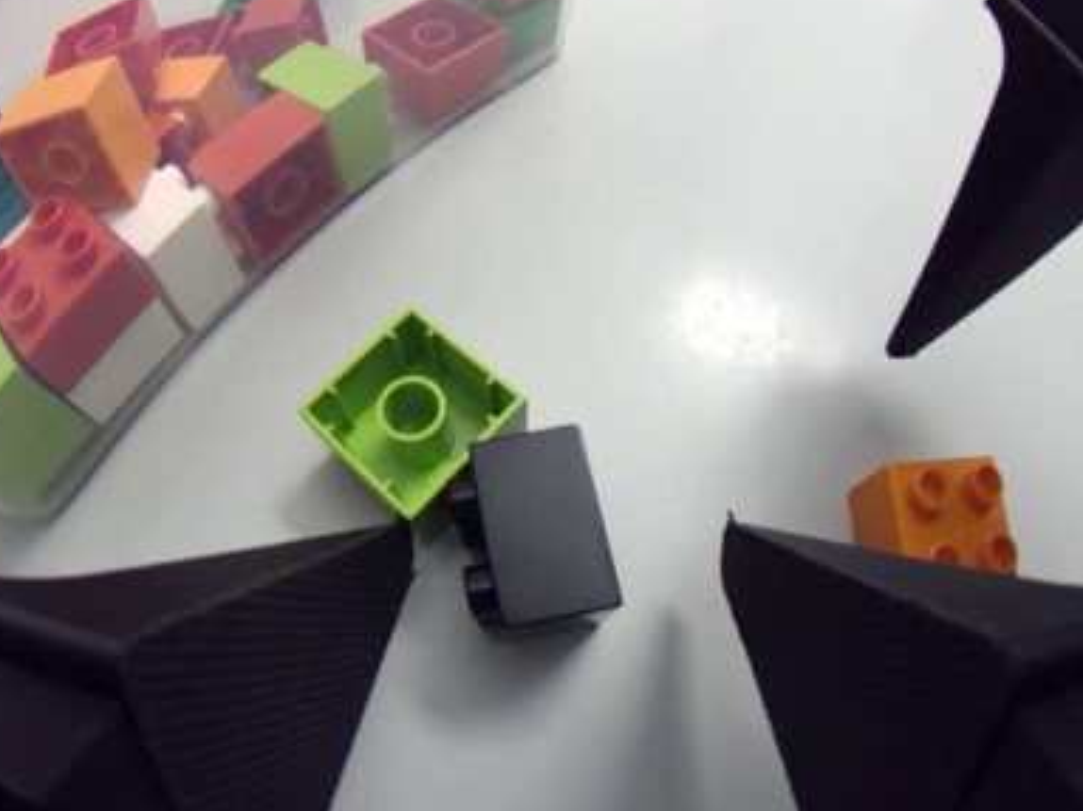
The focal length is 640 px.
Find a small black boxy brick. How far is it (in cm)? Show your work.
Pixel: (535, 527)
Endpoints: (506, 434), (550, 624)
Size in the image = √((550 - 506)² + (624 - 434)²) = 195 px
True size ≈ 3.1 cm
Depth = focal length · true size / size in the image = 640 · 3.1 / 195 = 10.2 cm
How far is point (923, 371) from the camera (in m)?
0.153
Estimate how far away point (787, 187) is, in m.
0.181
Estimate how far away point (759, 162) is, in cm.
18.5
